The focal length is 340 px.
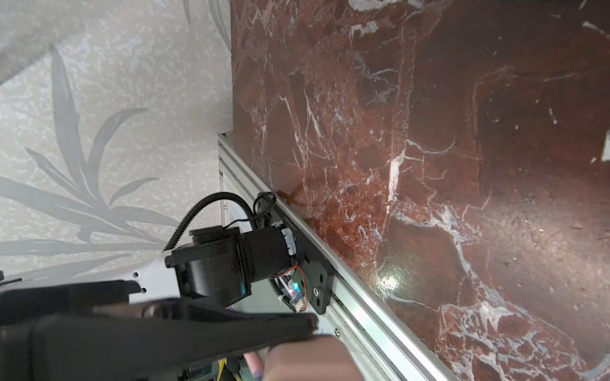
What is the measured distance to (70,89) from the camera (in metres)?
0.558

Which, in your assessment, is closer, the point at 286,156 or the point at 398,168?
the point at 398,168

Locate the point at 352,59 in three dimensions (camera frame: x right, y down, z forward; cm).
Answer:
(4.2, -10.7, 31.2)

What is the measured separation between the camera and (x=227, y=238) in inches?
15.56

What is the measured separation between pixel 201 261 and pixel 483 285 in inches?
10.98

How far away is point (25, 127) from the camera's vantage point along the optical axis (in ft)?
1.796

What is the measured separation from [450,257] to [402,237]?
0.049m

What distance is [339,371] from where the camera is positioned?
7.9 cm

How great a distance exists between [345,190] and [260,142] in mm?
213

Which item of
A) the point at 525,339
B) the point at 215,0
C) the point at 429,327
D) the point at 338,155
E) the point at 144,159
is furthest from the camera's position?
the point at 144,159

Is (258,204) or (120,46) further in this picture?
(120,46)

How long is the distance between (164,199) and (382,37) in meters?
0.565

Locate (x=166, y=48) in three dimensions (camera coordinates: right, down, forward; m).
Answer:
(-0.234, -0.222, 0.601)

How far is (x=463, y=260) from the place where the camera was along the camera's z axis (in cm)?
23.6

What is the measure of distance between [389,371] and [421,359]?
5.0 cm

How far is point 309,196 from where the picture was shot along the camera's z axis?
1.353ft

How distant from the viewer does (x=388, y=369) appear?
1.053 feet

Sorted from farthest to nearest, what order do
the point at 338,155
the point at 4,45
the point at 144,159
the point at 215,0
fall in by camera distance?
the point at 144,159 → the point at 215,0 → the point at 4,45 → the point at 338,155

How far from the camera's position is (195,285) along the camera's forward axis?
1.217 ft

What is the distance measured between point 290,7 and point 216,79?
0.309 meters

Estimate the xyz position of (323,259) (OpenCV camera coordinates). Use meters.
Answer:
(0.021, 0.077, 0.394)

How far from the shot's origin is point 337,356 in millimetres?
85

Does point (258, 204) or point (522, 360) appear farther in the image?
point (258, 204)
